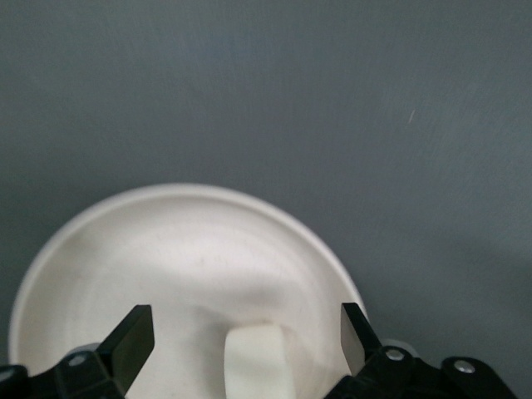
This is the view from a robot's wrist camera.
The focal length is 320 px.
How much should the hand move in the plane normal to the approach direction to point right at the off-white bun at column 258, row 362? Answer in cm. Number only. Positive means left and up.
(-0.5, -2.6)
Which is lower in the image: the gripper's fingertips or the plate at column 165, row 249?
the gripper's fingertips
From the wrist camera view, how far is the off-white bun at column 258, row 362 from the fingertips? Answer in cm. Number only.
2.8
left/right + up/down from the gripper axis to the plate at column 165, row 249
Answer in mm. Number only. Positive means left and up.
(50, 32)
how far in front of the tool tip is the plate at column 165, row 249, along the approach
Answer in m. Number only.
0.029
